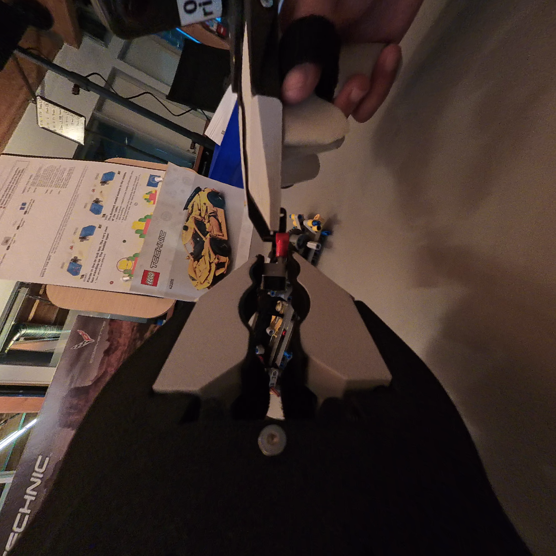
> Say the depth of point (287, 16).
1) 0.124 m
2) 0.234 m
1)
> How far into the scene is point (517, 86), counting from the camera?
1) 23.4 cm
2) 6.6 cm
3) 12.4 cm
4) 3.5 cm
3)
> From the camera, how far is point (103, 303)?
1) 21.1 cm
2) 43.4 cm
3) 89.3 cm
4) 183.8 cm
2)
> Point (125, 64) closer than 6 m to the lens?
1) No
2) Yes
2)
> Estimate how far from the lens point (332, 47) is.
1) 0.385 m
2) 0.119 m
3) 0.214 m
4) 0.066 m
2)
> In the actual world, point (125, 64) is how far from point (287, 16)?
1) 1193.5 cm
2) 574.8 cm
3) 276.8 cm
2)
